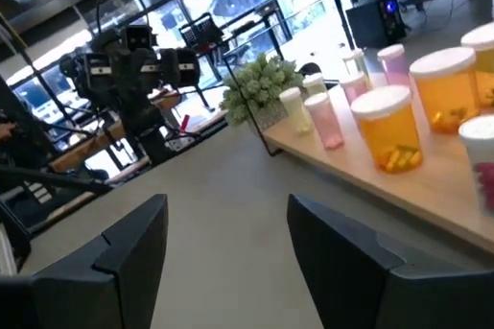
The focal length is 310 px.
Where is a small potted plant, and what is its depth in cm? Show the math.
Position in the image: (266, 77)
Endpoints: (225, 116), (295, 71)
Span in the image = √((295 - 225)² + (116 - 71)²) = 83 px
Actual span ≈ 14.0 cm
Distance = focal length · actual span / span in the image = 310 · 14.0 / 83 = 52.3 cm
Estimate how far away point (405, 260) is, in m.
0.063
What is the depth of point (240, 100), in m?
0.531
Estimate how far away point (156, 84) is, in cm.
52.5
